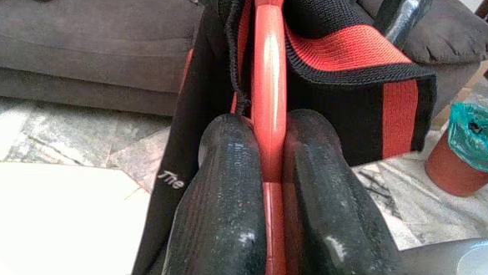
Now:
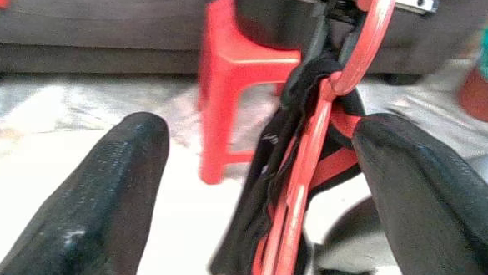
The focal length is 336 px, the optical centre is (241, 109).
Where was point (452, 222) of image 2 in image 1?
on the gripper
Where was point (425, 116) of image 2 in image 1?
[395, 183]
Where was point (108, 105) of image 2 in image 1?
[71, 139]
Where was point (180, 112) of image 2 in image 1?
[148, 154]
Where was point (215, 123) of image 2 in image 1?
hidden
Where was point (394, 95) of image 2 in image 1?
hidden
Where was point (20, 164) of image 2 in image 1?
out of view
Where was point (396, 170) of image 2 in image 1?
on the gripper
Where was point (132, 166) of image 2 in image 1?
on the gripper
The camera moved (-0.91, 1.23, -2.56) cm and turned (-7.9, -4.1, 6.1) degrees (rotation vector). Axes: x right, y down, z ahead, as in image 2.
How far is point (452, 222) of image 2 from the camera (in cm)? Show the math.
Same point in image 1: it moves with the camera, so can't triangulate
Depth by eye: about 6.0 cm
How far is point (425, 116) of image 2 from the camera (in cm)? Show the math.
Same point in image 1: (395, 183)
Lens distortion: small
With the camera's turn undone = (395, 183) rotated by (7.9, 4.1, -6.1) degrees = (427, 119)
Parallax in y = 119 - 116 = 3 px, too small to triangulate
Depth by eye: about 117.2 cm
